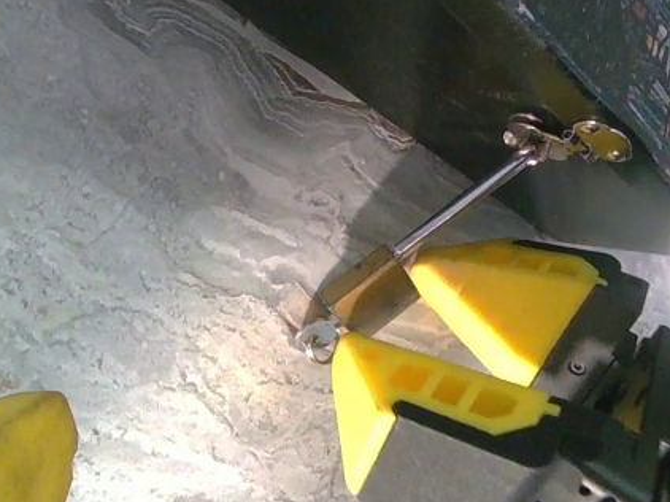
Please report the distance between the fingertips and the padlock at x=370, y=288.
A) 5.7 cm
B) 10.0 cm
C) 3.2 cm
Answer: B
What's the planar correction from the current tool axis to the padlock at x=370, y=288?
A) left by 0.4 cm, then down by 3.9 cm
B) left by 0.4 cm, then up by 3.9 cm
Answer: A
